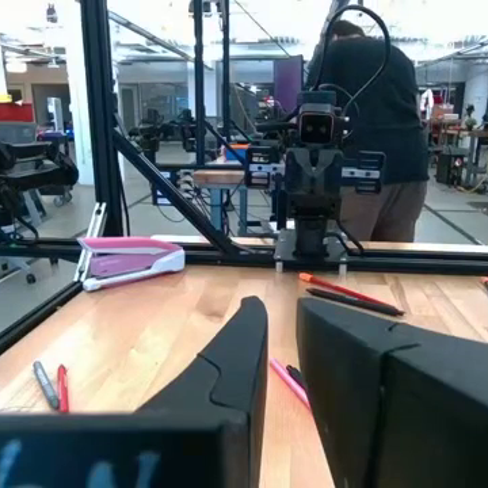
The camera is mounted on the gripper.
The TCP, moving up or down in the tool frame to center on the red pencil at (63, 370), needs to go two hundred thirty millimetres down.
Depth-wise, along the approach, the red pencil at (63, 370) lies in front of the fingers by two hundred eighty-eight millimetres.
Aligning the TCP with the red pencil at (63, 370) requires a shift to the left.
